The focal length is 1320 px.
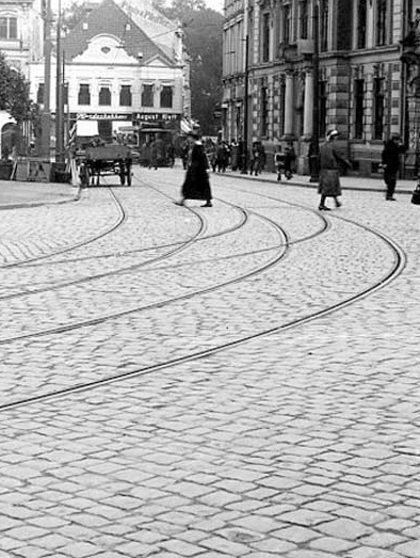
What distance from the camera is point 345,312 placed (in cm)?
1161

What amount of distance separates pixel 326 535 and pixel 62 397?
9.84ft

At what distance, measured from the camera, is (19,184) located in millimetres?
40115

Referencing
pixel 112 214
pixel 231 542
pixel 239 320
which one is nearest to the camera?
pixel 231 542

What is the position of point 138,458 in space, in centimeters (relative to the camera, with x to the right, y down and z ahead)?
(-33, 83, 614)

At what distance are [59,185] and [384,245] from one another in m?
23.4

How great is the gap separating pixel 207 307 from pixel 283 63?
52.7m

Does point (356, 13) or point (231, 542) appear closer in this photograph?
point (231, 542)

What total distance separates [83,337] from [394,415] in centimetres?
342

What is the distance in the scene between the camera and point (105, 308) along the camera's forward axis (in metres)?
11.6

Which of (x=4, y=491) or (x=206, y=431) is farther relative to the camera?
(x=206, y=431)

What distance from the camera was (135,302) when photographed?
12085 mm

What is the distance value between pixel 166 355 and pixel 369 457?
3.14 meters

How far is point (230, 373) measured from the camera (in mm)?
8458

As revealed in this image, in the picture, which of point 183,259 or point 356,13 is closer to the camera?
point 183,259

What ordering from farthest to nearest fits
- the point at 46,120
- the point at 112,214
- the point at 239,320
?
the point at 46,120, the point at 112,214, the point at 239,320

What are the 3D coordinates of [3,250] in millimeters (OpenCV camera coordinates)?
(-2719, -380, 17393)

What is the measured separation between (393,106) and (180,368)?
42.5m

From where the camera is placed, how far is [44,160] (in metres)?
42.7

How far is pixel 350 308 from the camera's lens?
1184 centimetres

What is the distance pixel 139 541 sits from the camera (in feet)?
16.0

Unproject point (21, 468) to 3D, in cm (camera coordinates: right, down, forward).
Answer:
(-85, 85, 594)

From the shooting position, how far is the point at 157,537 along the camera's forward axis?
16.2ft
